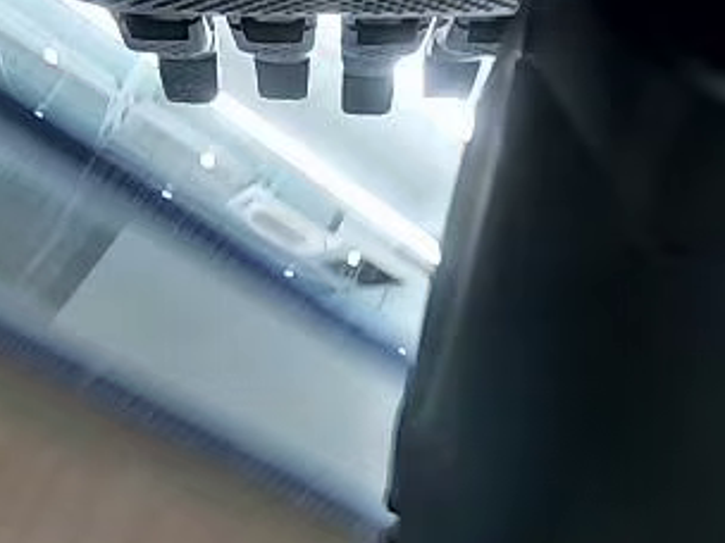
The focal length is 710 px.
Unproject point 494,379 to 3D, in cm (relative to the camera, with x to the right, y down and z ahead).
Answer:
(1.1, 0.9, 5.9)

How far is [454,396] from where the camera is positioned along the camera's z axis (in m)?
0.062

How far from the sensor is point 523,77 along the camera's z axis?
5.4cm

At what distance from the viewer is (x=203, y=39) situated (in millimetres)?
143

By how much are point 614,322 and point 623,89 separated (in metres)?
0.017

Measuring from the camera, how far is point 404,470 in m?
0.070

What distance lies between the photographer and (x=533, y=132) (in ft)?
0.175

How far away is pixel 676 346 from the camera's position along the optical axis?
53 mm

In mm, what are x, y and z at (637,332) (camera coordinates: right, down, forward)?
(20, 4, 53)

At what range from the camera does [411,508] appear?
6.9cm

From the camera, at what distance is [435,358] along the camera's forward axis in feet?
0.214

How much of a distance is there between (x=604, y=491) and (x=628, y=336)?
1.3cm

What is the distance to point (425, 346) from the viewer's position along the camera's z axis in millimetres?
70

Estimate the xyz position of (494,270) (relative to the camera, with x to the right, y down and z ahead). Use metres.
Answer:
(0.011, 0.000, 0.058)
